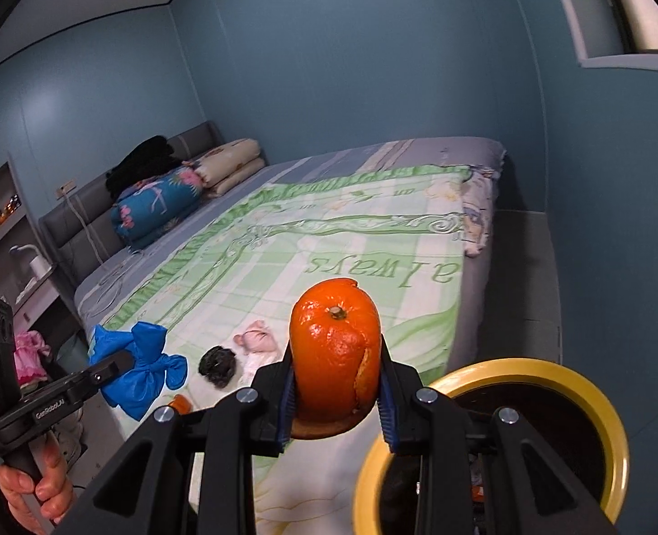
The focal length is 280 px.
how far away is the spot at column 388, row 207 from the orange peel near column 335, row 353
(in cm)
73.8 centimetres
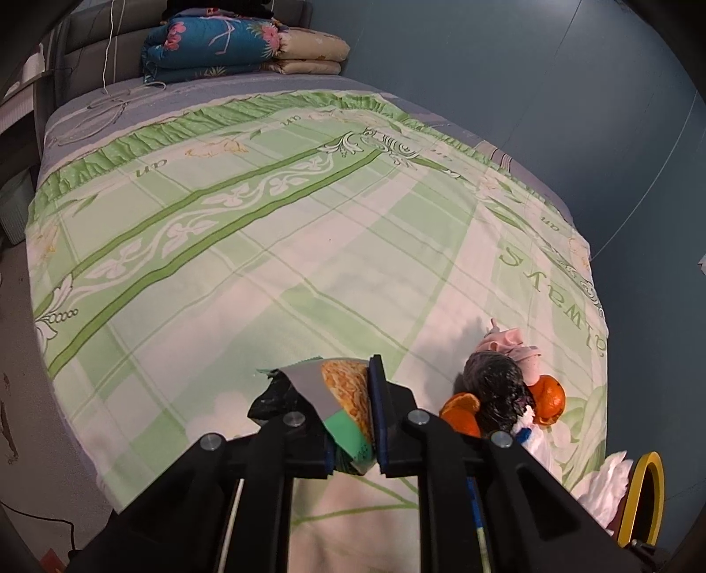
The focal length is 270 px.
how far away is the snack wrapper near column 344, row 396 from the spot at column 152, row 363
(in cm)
17.0 centimetres
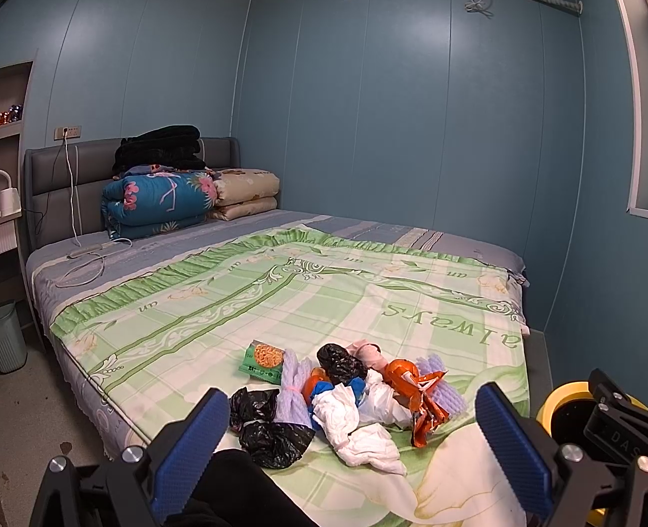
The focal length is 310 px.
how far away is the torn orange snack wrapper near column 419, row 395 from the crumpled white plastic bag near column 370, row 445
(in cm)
10.1 centimetres
